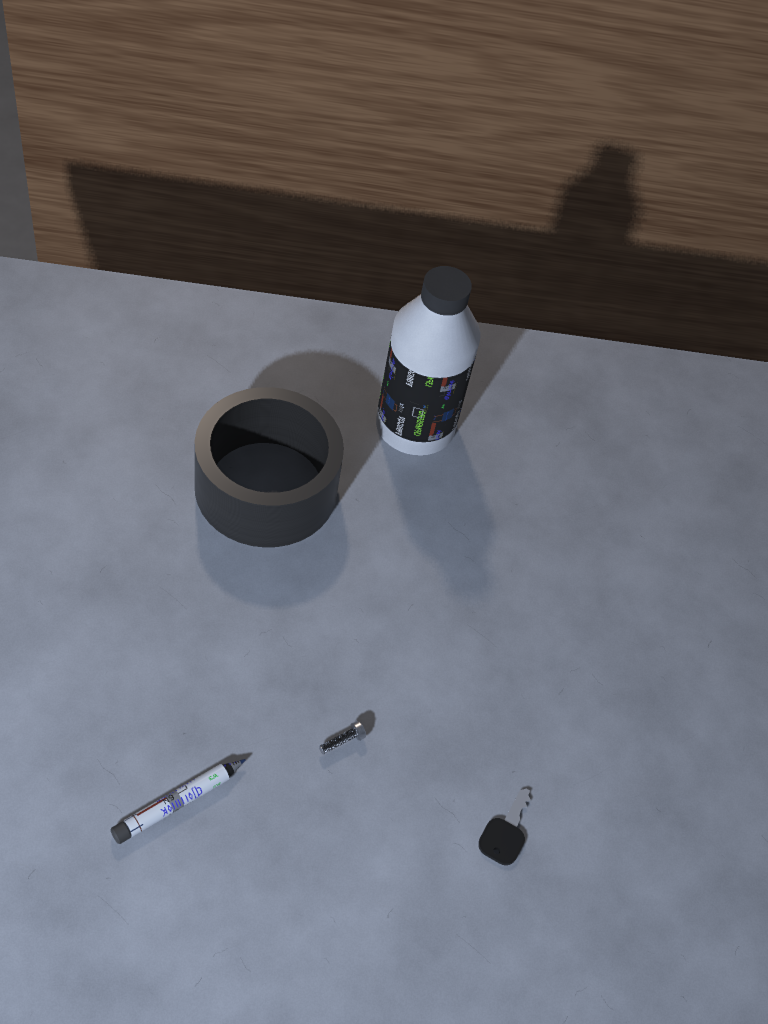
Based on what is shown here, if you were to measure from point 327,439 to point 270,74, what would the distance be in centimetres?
50.5

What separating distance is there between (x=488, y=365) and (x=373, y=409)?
0.326ft

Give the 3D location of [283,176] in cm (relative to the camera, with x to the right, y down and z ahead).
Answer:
(-10.0, -33.5, 127.2)

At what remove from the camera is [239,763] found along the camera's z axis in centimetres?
73.5

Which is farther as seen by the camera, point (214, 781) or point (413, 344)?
point (413, 344)

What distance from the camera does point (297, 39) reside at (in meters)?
1.143

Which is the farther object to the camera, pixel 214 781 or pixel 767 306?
pixel 767 306

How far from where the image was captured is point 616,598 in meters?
0.840

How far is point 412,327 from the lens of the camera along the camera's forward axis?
2.642 feet

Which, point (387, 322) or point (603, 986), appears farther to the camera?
point (387, 322)

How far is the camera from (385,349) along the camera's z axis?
93.9 cm

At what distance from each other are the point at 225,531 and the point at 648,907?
1.133 ft

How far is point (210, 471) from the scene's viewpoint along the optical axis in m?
0.798

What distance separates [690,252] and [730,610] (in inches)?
23.01

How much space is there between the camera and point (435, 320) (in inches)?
31.34

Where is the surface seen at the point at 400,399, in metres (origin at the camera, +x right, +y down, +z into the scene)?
(0.011, -0.075, 0.847)

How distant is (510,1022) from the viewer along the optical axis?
2.224ft
